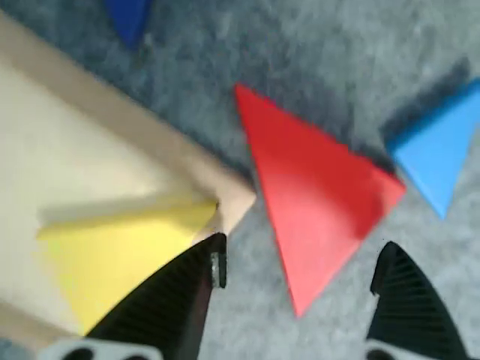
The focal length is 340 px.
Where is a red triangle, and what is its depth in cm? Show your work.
Pixel: (316, 199)
Edge pixels: (265, 200), (380, 168)
Size in pixels = sqrt((380 - 265)^2 + (200 - 168)^2) = 119 px
True size ≈ 4.1 cm
Distance from the camera = focal length * true size / size in pixels = 340 * 4.1 / 119 = 11.7 cm
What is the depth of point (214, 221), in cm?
12.5
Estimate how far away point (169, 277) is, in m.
0.095
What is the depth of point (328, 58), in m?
0.112
